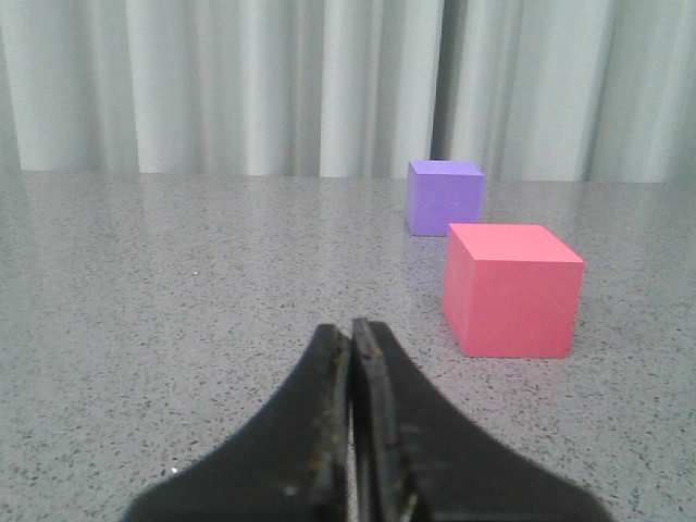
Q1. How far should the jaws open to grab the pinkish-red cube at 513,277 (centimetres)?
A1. approximately 8.1 cm

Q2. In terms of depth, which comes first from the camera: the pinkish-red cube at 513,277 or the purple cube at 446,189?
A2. the pinkish-red cube

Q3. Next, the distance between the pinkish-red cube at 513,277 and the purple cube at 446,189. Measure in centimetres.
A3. approximately 20.4 cm

